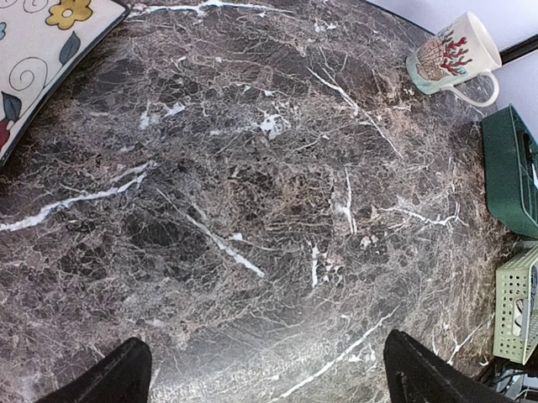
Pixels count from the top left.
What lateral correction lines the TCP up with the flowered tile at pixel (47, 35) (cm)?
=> Best guess: 20.3 centimeters left.
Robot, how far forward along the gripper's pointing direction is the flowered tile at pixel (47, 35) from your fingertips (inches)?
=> 6.6 inches along the approach axis.
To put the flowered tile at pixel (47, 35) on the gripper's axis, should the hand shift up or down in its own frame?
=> Go up.
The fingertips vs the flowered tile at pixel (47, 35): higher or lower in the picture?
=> The fingertips are lower in the picture.
